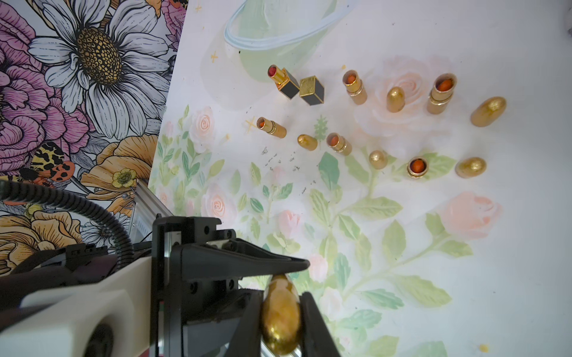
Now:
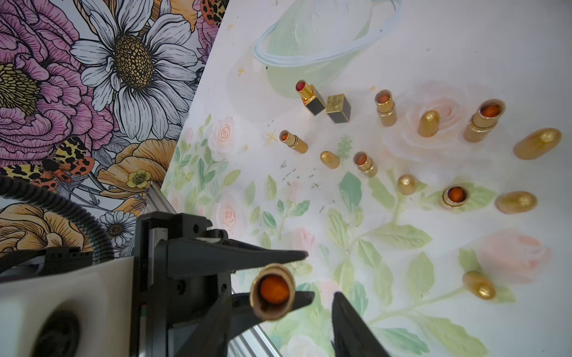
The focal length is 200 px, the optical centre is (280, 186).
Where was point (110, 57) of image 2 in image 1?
[73, 53]
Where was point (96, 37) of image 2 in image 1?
[55, 33]
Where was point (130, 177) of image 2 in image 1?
[114, 177]
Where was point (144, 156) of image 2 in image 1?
[126, 154]
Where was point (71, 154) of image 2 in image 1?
[49, 161]
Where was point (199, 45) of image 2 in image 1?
[167, 32]
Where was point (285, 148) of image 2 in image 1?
[264, 134]
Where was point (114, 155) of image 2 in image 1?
[95, 157]
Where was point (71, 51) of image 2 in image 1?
[29, 51]
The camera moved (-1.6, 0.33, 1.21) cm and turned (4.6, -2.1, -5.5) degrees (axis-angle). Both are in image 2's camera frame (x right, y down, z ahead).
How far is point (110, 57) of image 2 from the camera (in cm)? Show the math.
Same point in image 1: (73, 53)
Lens distortion: small, but non-square pixels can throw off triangulation
Depth ≈ 44.2 cm
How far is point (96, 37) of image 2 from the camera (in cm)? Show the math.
Same point in image 1: (55, 33)
Lens distortion: small, but non-square pixels can throw off triangulation
Depth ≈ 41.6 cm
